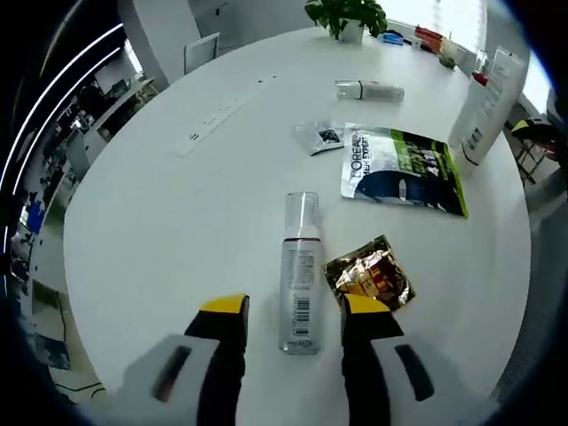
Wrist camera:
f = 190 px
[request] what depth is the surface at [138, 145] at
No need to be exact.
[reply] 327 mm
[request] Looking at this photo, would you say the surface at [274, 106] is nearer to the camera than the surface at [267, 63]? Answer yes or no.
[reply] yes
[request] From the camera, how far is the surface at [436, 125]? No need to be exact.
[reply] 214 mm
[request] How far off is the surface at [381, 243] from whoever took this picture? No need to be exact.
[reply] 147 mm
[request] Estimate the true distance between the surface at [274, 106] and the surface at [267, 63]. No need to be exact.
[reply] 309 mm
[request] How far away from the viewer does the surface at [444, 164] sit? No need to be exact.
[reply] 171 mm
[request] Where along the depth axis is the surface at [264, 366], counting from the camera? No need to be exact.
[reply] 113 mm
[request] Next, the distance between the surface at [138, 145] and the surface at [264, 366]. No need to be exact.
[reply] 500 mm
